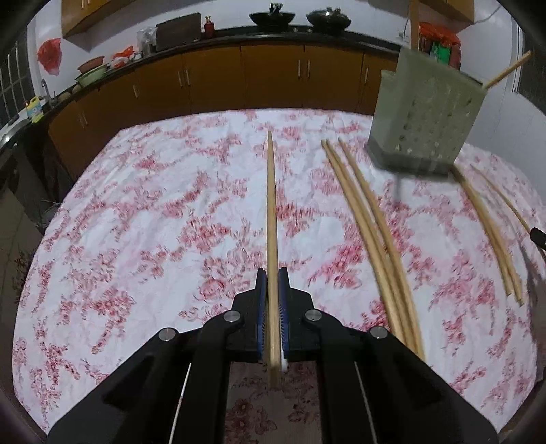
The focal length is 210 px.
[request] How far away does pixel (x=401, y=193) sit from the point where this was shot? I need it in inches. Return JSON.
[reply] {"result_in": 7.5}
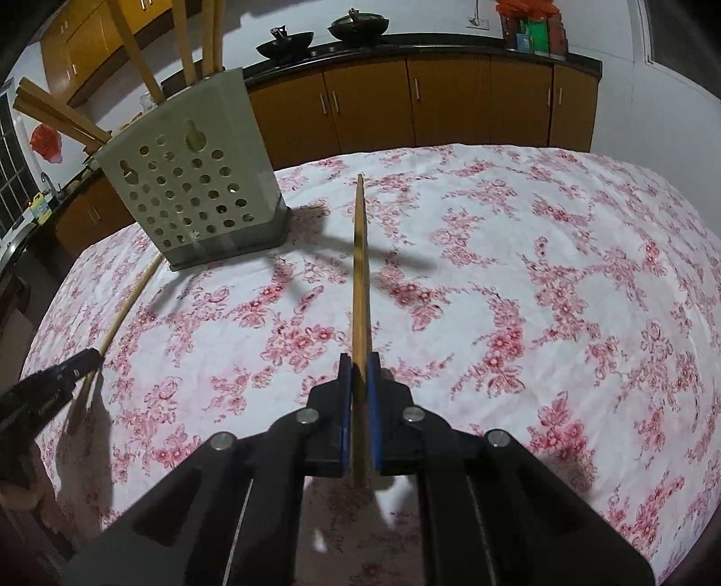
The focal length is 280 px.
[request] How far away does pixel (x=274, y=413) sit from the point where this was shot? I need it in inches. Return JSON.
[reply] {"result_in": 5.0}
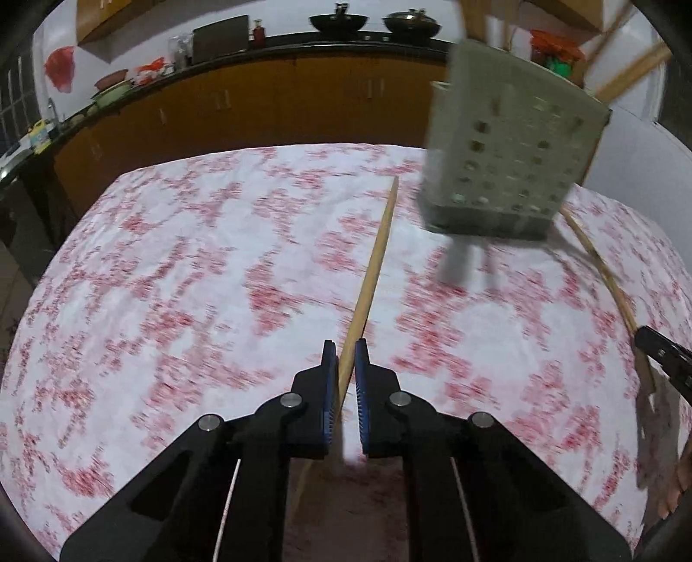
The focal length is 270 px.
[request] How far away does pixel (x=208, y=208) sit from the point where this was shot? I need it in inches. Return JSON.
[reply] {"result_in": 8.5}
